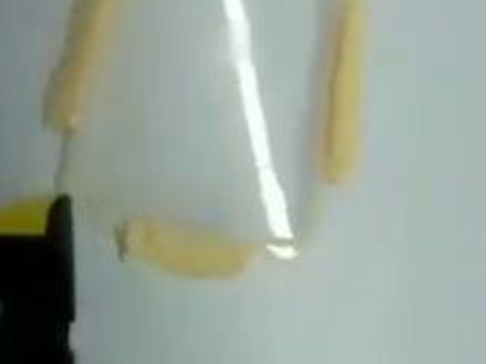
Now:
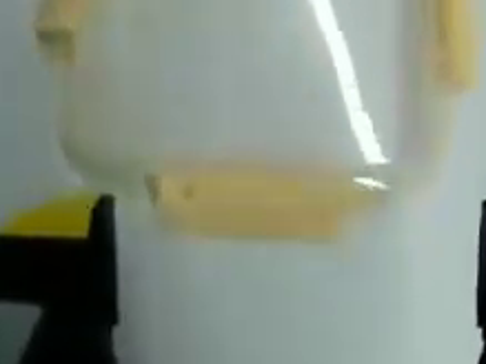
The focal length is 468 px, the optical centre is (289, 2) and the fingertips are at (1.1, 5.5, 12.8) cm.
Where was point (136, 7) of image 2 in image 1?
[120, 102]
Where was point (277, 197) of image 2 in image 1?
[208, 247]
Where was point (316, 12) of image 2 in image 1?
[248, 116]
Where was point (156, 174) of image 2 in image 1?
[125, 223]
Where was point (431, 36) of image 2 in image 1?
[321, 146]
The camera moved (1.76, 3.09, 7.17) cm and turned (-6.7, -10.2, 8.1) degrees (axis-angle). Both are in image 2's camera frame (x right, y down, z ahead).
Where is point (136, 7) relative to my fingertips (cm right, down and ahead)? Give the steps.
In image 1: (120, 102)
Lens distortion: too large to triangulate
Depth: about 16.6 cm
Right of the camera: about -5.6 cm
Down from the camera: about 0.2 cm
Offset = (right, down, depth) - fingertips = (-5.6, 0.2, 16.6) - (1.1, 5.5, 12.8) = (-6.7, -5.3, 3.8) cm
Is that point where the fingertips would close? no
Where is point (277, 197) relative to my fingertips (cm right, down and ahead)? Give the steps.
In image 1: (208, 247)
Lens distortion: too large to triangulate
Depth: about 14.9 cm
Right of the camera: about -0.4 cm
Down from the camera: about 6.6 cm
Offset = (right, down, depth) - fingertips = (-0.4, 6.6, 14.9) - (1.1, 5.5, 12.8) = (-1.5, 1.1, 2.1) cm
Is that point where the fingertips would close? no
